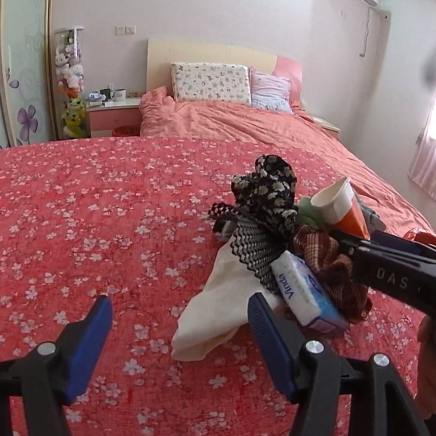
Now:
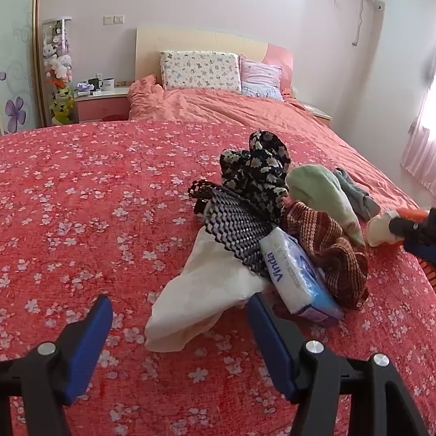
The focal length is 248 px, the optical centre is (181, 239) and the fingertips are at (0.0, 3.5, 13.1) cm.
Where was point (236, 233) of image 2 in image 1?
[256, 254]
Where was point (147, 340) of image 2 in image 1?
[173, 351]
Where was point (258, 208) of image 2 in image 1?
[273, 230]
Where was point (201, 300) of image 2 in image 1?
[222, 315]
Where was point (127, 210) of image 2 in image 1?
[149, 228]
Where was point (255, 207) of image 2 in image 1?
[271, 229]
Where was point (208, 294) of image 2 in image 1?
[228, 310]
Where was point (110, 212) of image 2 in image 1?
[133, 230]
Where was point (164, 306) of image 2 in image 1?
[189, 320]
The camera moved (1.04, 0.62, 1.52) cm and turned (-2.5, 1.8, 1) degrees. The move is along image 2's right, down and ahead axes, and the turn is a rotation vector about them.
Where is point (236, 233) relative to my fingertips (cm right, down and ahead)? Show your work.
Match in image 1: (256, 254)
Lens distortion: too large to triangulate
Estimated depth ~ 14.7 cm
Right of the camera = (x - centre x) * depth / focal length = (236 - 181) * 14.7 / 248 = 3.3 cm
Down from the camera = (y - centre y) * depth / focal length = (233 - 239) * 14.7 / 248 = -0.4 cm
Offset = (right, down, depth) - fingertips = (3.3, -0.4, 14.7) - (0.0, 3.5, 13.1) = (3.3, -3.9, 1.6) cm
Between the fingers? no
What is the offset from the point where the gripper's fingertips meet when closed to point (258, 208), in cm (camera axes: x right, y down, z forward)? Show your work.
Match in image 1: (273, 230)
Lens distortion: too large to triangulate
Estimated depth ~ 17.1 cm
Right of the camera ~ 5.6 cm
Down from the camera ~ -2.2 cm
Offset = (right, down, depth) - fingertips = (5.6, -2.2, 17.1) - (0.0, 3.5, 13.1) = (5.6, -5.7, 4.0) cm
Between the fingers? no
